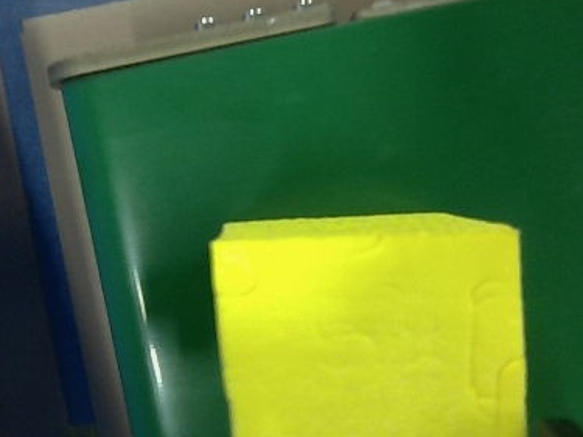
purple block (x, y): Not in view.
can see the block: Yes.
